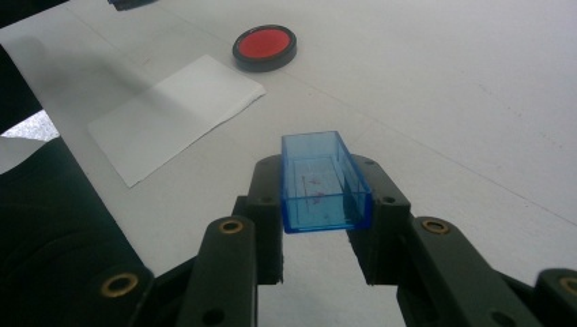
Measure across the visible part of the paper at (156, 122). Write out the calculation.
True span: about 14.5 cm
Edge pixels: (108, 156), (232, 70)
Span in the image = sqrt((232 - 108)^2 + (156 - 70)^2) = 151 px
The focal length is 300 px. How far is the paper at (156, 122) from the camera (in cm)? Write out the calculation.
Depth = focal length * true span / span in the image = 300 * 14.5 / 151 = 28.8 cm
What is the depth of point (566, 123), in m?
0.217
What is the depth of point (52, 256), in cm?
20.6
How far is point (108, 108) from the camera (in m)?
0.304
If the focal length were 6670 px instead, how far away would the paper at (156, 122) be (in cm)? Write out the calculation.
Depth = focal length * true span / span in the image = 6670 * 14.5 / 151 = 640.5 cm
